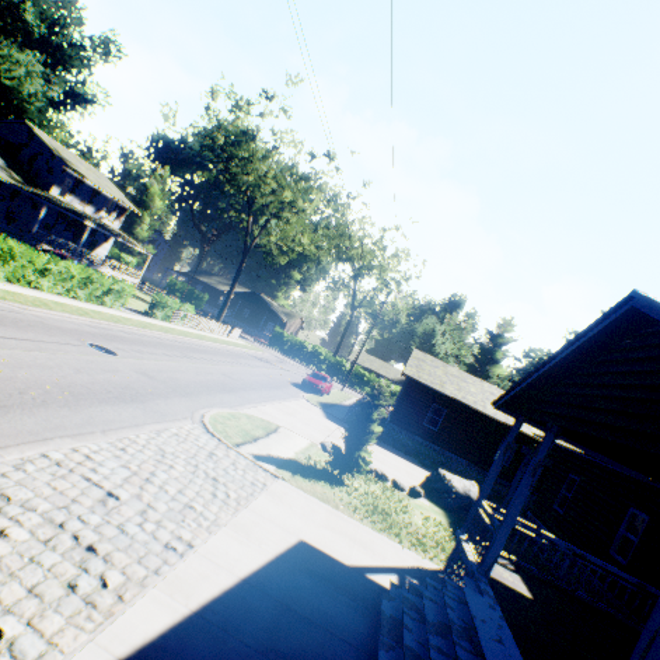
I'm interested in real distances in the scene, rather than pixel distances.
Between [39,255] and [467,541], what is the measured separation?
21990mm

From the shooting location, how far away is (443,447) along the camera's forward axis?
29.5 m

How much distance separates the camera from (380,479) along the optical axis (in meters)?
17.5

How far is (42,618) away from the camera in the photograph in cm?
462

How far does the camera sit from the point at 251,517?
9.20 m

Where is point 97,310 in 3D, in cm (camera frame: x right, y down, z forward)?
(-1276, -100, 2478)

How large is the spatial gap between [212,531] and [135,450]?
289cm

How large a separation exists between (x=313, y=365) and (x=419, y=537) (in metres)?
51.4

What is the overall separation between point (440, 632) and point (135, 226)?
77799 millimetres

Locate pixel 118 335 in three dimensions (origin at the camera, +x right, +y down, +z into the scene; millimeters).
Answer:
(-9997, 326, 21273)

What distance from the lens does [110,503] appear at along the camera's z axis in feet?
23.6

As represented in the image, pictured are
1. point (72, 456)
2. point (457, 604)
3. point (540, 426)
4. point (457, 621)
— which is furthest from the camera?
point (540, 426)

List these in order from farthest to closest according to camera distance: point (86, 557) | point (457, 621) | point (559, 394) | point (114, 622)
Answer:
point (559, 394) → point (457, 621) → point (86, 557) → point (114, 622)

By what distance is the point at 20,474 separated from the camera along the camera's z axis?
6.88 m

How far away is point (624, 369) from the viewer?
727 cm

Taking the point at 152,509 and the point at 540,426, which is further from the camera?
the point at 540,426

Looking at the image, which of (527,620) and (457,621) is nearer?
(457,621)

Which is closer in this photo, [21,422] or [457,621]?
[457,621]

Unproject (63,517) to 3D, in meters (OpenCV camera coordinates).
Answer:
(-3.79, 2.69, 6.31)

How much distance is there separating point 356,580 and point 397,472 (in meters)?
12.4

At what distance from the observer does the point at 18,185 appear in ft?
120

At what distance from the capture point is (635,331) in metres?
7.46

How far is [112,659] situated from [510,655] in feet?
17.4
